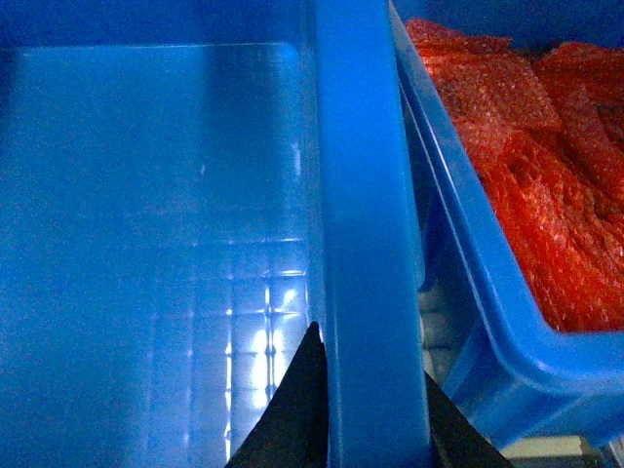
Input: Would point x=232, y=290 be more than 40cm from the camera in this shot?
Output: No
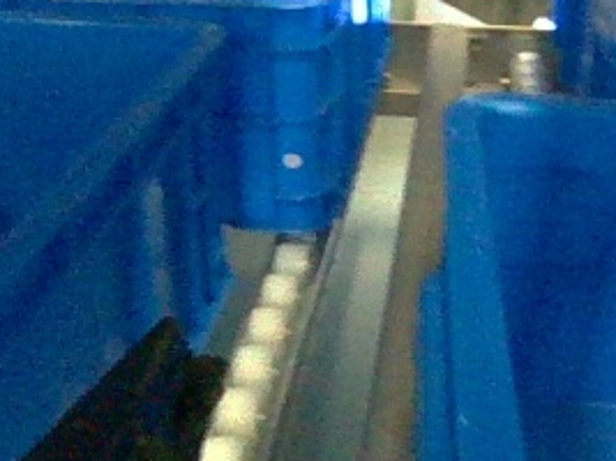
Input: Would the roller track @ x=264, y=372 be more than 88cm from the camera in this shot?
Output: No
